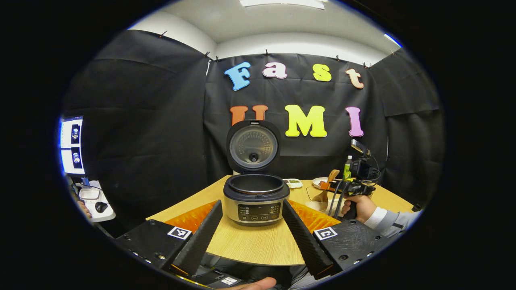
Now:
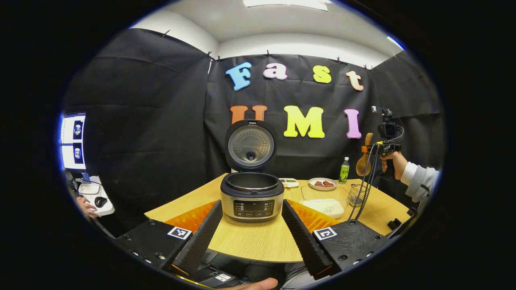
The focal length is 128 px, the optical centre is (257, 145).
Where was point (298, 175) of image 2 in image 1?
[301, 175]
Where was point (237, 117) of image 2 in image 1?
[237, 118]
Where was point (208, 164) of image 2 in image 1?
[209, 166]
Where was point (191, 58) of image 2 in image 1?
[189, 59]
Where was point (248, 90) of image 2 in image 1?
[248, 90]
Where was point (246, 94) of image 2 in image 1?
[246, 94]
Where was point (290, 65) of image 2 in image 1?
[289, 64]
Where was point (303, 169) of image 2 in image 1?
[306, 169]
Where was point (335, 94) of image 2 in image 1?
[335, 93]
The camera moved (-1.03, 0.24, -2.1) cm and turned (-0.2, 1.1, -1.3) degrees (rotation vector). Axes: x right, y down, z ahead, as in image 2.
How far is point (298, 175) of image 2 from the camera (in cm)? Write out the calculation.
Same point in image 1: (301, 175)
Lens distortion: too large to triangulate
Depth ≈ 102.3 cm
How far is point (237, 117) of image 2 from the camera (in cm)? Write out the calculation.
Same point in image 1: (237, 118)
Lens distortion: too large to triangulate
Depth ≈ 110.5 cm
